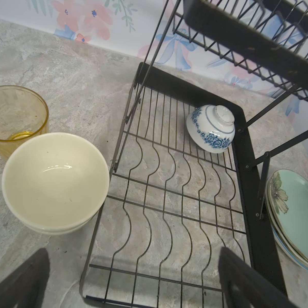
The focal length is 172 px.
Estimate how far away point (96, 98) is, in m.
0.386
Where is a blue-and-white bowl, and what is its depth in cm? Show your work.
Location: (210, 129)
Endpoints: (187, 129), (235, 129)
Span in the image = 235 - 187 = 48 px
Real span ≈ 10.4 cm
Depth = focal length · real span / span in the image = 172 · 10.4 / 48 = 37.3 cm
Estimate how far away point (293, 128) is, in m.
0.613
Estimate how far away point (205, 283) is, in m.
0.282
